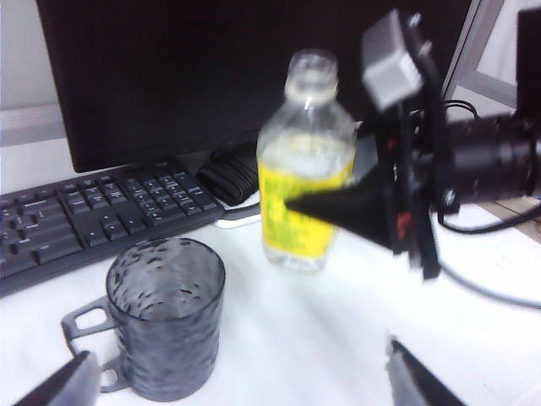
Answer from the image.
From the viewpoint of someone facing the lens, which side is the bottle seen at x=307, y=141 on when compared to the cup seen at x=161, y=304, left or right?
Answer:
left
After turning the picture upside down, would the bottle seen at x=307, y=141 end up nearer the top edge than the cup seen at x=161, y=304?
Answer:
no
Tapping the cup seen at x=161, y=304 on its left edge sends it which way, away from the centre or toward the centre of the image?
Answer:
toward the centre
